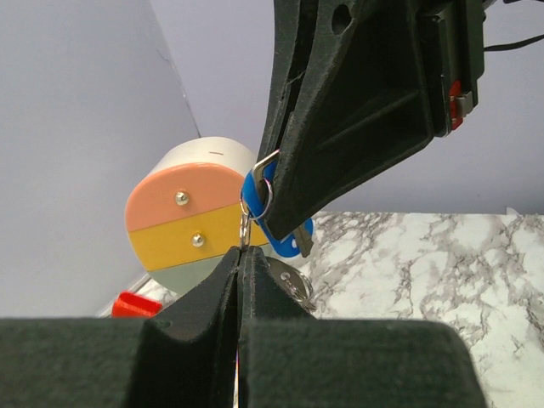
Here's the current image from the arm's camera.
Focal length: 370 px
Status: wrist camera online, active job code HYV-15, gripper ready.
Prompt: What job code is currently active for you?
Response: The active job code is HYV-15.

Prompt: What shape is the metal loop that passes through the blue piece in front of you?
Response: The metal loop is a round ring.

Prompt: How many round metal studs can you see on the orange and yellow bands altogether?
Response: Two studs

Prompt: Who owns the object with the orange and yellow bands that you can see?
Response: I can't tell from the photo who owns it.

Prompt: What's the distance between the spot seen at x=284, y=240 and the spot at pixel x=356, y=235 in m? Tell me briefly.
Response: ~0.582 m

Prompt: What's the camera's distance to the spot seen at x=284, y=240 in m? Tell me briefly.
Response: About 0.157 m from the camera.

